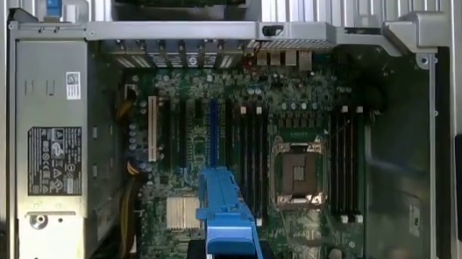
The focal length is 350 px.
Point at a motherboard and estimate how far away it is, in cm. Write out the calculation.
Location: (283, 126)
Edges: (128, 171), (363, 166)
Span in pixels = √((363 - 128)² + (171 - 166)²) = 235 px
True span ≈ 31.7 cm
Depth = focal length × true span / span in pixels = 350 × 31.7 / 235 = 47.2 cm
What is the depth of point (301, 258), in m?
0.472
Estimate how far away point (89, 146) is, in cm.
32.8
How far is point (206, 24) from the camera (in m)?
0.318
